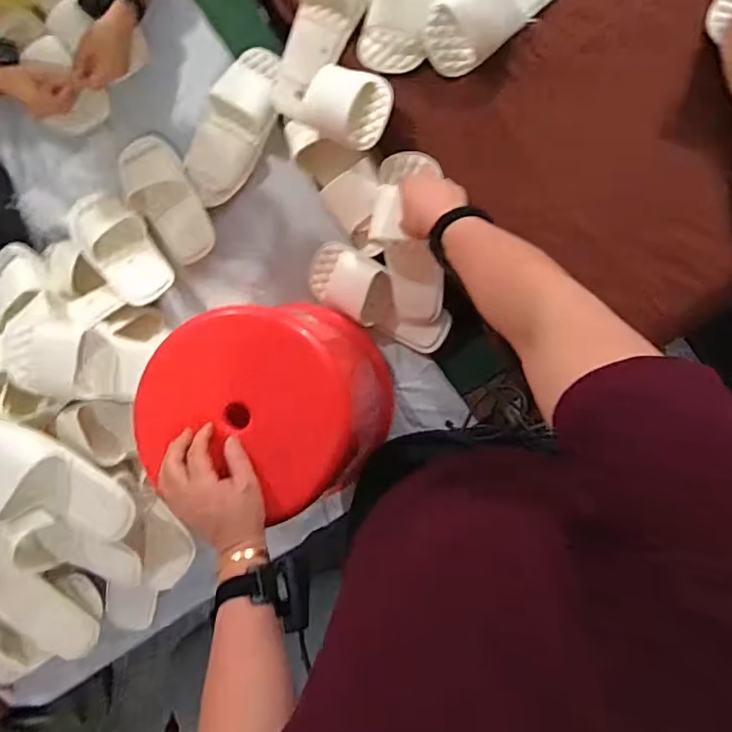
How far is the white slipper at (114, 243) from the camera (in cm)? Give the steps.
Edges: (83, 198), (158, 299)
Actual size across the line of sight: about 19.6 cm
Size in pixels = sqrt((158 - 83)^2 + (299 - 198)^2) = 126 px
Focal length: about 520 px
Distance from the camera = focal length * actual size / size in pixels = 520 * 19.6 / 126 = 80.9 cm
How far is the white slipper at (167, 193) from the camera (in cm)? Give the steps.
Edges: (134, 141), (195, 263)
Actual size across the line of sight: about 21.6 cm
Size in pixels = sqrt((195 - 134)^2 + (263 - 141)^2) = 136 px
Distance from the camera = focal length * actual size / size in pixels = 520 * 21.6 / 136 = 82.6 cm
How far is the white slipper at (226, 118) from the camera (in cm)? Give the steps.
Edges: (266, 49), (205, 207)
Actual size across the line of sight: about 26.9 cm
Size in pixels = sqrt((266 - 205)^2 + (207 - 49)^2) = 169 px
Distance from the camera = focal length * actual size / size in pixels = 520 * 26.9 / 169 = 82.8 cm
